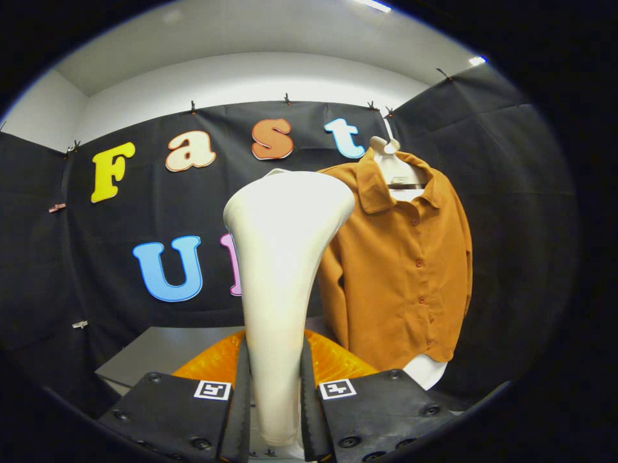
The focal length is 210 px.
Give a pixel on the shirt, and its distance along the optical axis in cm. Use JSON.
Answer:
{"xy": [403, 270], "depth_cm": 40.9}

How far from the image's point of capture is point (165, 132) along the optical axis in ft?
2.47

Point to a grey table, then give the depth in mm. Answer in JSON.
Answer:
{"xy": [155, 354], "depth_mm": 319}

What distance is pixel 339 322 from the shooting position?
37.6cm

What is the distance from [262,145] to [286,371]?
98.1cm

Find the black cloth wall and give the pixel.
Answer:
(52, 257)

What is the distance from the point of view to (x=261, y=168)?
2.897 feet

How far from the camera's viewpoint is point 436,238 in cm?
43.0

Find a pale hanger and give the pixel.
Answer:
[396,168]

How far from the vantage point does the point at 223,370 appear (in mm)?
75

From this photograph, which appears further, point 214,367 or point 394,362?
point 394,362

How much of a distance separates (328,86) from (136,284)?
5.635 feet

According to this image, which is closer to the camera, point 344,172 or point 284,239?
point 284,239

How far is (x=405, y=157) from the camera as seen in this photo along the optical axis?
1.478 ft

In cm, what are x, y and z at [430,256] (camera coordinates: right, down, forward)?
(28.2, 6.1, 42.2)

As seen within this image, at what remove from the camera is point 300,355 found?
103mm

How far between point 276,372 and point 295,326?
0.04m

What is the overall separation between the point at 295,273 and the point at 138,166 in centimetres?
106.5

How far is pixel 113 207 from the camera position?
0.68 metres

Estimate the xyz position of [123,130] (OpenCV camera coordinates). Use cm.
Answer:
(-96.0, -66.4, 67.2)

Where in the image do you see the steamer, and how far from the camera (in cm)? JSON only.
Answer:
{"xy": [280, 283], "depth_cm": 11.3}

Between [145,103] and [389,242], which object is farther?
[145,103]
